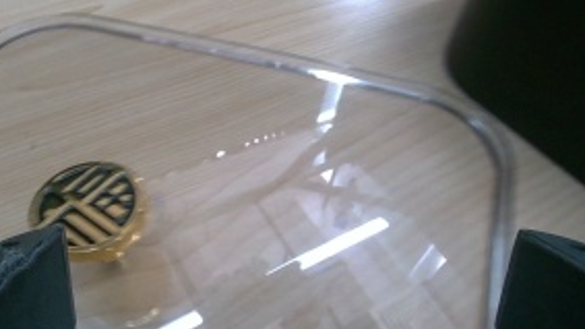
Query: How far off is the gold emblem from whoever took this picture?
Result: About 129mm.
Query: I'm about to grab the gold emblem. How wide is it?
Result: About 33mm.
